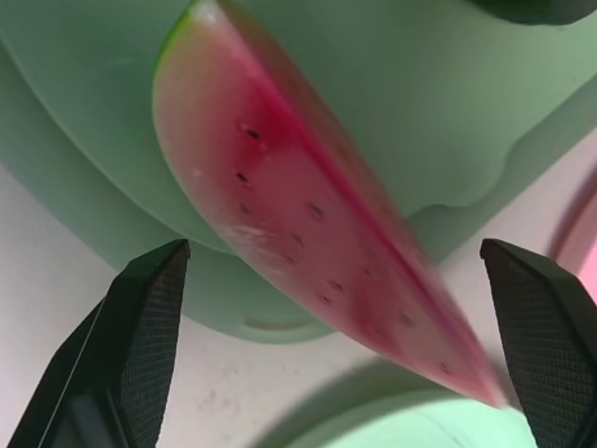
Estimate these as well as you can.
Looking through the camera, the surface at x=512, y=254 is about 11.3 cm away.
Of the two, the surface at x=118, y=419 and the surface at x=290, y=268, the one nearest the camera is the surface at x=118, y=419.
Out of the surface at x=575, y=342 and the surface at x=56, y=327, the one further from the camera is the surface at x=56, y=327.
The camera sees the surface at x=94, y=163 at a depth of 14.2 cm.
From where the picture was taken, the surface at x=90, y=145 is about 14.1 cm away.
